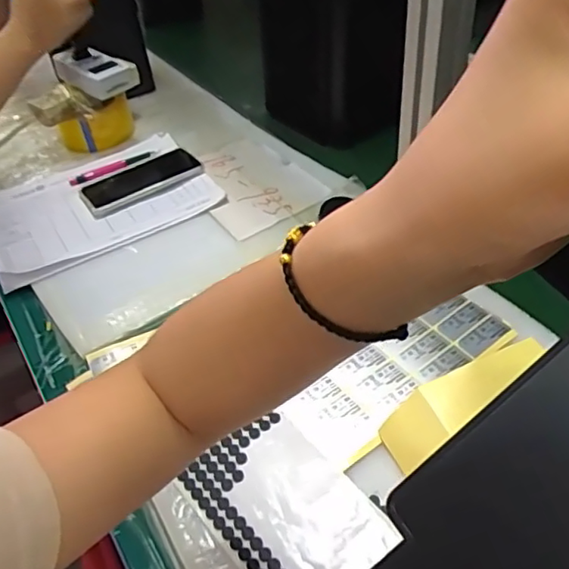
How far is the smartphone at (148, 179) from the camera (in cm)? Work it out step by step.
Edge pixels: (86, 205), (196, 158)
True size across the line of sight ≈ 16.6 cm
Apparent size = √((196 - 86)² + (205 - 158)²) = 120 px
Focal length ≈ 590 px
Depth = focal length · true size / apparent size = 590 · 16.6 / 120 = 81.6 cm
